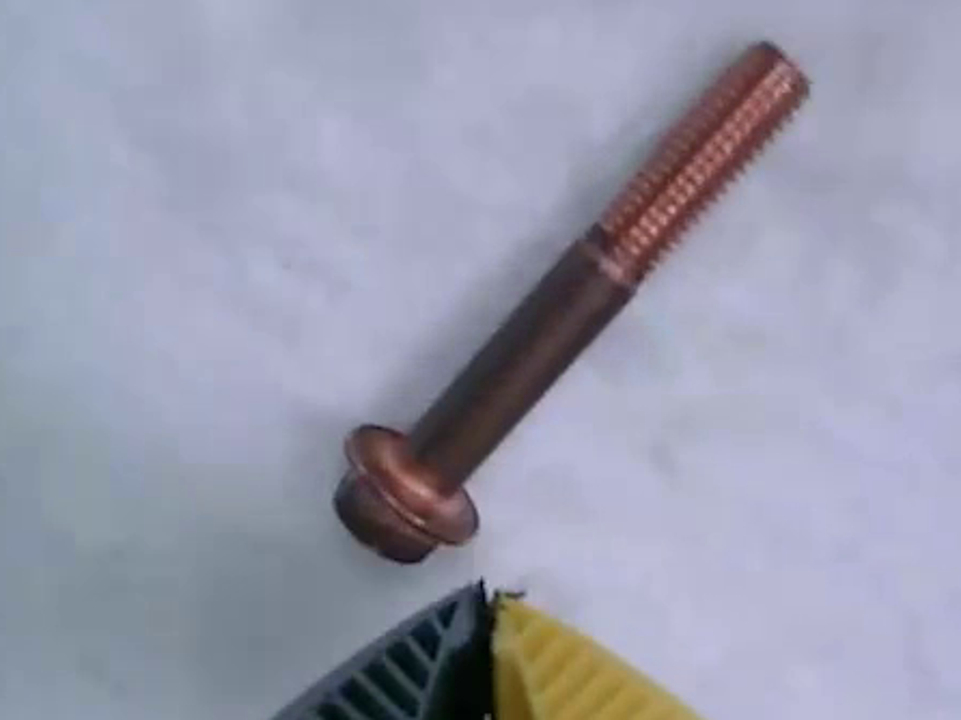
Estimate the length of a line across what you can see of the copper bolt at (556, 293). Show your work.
Real span ≈ 7.7 cm
Endpoints: (366, 544), (743, 50)
Span in pixels = sqrt((743 - 366)^2 + (544 - 50)^2) = 621 px
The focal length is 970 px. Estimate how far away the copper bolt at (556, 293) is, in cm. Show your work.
Depth = focal length * real span / span in pixels = 970 * 7.7 / 621 = 12.0 cm
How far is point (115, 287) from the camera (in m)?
0.12
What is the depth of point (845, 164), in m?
0.12
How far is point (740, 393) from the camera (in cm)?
13.2
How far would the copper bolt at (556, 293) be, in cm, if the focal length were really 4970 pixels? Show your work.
Depth = focal length * real span / span in pixels = 4970 * 7.7 / 621 = 61.6 cm
